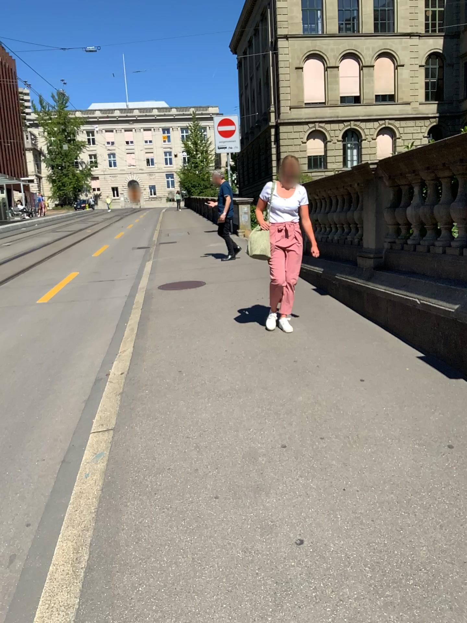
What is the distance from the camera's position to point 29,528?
2430 millimetres

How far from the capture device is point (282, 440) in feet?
9.44

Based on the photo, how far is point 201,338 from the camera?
493 centimetres

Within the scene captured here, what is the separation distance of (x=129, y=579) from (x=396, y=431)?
5.36ft

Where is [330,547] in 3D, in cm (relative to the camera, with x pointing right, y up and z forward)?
(37, -92, 201)

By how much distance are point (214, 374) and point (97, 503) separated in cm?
167

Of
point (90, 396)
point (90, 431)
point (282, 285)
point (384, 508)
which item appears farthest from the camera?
point (282, 285)

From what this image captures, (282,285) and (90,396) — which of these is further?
(282,285)

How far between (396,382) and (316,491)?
1.43 metres

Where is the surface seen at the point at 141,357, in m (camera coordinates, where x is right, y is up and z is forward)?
(-0.81, -0.42, 4.49)

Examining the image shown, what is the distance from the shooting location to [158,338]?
4984 mm

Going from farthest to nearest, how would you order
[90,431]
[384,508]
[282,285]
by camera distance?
[282,285], [90,431], [384,508]

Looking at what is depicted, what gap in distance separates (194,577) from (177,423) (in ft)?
4.33

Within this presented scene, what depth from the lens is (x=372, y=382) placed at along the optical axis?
11.8 feet

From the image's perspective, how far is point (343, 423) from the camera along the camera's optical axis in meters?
3.02

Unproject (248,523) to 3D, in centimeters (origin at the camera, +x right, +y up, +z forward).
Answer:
(6, -90, 219)

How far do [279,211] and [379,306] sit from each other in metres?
1.29

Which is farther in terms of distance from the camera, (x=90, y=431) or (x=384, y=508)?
(x=90, y=431)

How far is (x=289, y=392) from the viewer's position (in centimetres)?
355

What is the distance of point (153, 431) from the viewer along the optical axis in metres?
3.13

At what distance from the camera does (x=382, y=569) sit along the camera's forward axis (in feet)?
6.17

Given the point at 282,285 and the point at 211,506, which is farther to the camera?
the point at 282,285

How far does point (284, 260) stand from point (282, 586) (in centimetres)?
337
